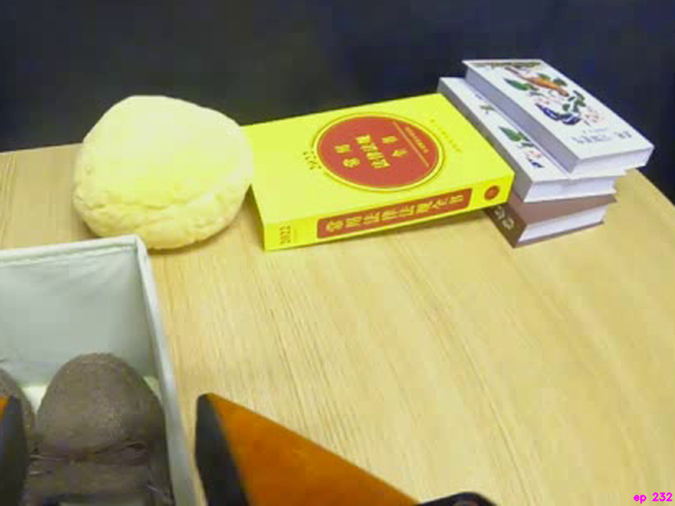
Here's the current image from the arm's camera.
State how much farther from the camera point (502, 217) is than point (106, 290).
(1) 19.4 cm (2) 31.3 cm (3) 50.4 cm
(2)
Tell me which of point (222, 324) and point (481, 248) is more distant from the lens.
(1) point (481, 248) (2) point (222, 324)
(1)
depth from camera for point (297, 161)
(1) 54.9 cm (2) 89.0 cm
(1)
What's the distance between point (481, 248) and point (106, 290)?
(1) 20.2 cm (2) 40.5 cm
(2)
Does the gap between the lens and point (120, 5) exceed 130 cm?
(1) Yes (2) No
(2)
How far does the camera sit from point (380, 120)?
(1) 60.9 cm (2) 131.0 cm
(1)
